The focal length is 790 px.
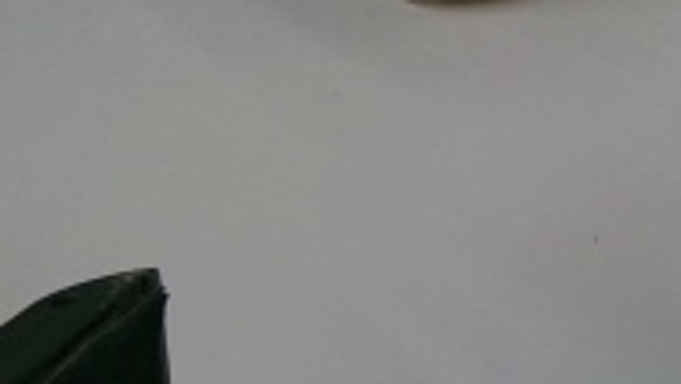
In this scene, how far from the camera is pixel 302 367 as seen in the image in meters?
0.20

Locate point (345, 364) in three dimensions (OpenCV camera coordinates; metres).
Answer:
(0.002, 0.043, 0.197)

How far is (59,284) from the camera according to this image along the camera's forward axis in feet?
0.83

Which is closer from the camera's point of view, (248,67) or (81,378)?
(81,378)

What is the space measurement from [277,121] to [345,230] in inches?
2.56

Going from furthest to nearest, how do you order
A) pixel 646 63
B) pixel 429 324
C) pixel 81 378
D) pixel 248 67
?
1. pixel 248 67
2. pixel 646 63
3. pixel 429 324
4. pixel 81 378

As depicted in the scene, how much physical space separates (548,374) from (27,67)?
0.28 m

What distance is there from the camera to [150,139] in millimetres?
295

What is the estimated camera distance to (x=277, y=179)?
10.19 inches

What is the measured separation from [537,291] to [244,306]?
0.266ft

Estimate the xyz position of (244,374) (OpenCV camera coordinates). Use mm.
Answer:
(-24, 47, 205)

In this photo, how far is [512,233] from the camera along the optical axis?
21.1cm

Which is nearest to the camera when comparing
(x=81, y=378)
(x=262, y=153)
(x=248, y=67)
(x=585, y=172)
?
(x=81, y=378)

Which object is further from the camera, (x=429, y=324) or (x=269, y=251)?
(x=269, y=251)

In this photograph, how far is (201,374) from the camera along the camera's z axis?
20.9 cm

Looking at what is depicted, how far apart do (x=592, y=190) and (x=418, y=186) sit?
5.2 cm

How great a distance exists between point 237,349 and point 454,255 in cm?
6.3

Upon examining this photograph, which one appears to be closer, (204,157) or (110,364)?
(110,364)

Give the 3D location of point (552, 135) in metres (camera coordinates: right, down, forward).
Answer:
(0.065, -0.017, 0.236)

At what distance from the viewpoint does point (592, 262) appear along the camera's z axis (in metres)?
0.20

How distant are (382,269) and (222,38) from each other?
0.16m

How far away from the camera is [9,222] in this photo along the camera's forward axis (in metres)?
0.28

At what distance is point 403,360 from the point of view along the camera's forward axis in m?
0.19
